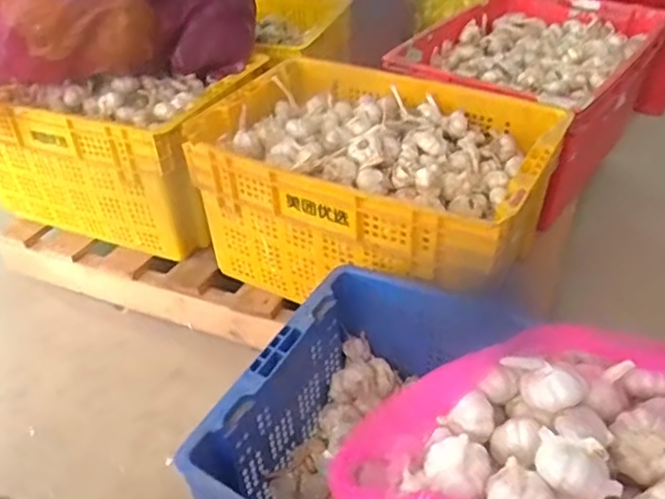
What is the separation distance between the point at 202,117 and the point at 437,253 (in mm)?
461

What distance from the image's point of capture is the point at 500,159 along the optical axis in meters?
1.004

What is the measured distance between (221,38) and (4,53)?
37.3 cm

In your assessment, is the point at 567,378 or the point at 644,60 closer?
the point at 567,378

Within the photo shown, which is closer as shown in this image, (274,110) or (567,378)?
(567,378)

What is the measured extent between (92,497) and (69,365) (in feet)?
0.875

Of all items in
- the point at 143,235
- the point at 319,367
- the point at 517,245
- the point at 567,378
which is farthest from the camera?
the point at 143,235

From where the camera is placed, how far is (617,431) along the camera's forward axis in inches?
19.18

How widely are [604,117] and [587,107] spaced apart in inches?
2.53

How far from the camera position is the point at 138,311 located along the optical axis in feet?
4.227

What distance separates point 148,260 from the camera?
1.216 metres

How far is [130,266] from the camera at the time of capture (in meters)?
1.249

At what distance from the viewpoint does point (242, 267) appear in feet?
3.734

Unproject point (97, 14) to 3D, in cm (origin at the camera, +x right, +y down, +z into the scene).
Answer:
(-38.7, -38.8, 100.8)

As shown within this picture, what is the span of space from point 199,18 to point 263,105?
19.7cm

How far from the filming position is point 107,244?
127.8 cm

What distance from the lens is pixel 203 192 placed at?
3.484ft

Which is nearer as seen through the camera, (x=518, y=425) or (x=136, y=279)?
(x=518, y=425)

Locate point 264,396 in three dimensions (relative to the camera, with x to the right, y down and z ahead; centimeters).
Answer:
(-8.4, 18.3, 76.0)

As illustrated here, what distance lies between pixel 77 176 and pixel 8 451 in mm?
503

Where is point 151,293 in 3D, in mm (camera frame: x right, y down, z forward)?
(-368, 90, 1245)

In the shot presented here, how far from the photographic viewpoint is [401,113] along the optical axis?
107.1 centimetres

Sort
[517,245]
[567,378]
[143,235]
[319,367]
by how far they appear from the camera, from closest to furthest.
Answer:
[567,378], [319,367], [517,245], [143,235]
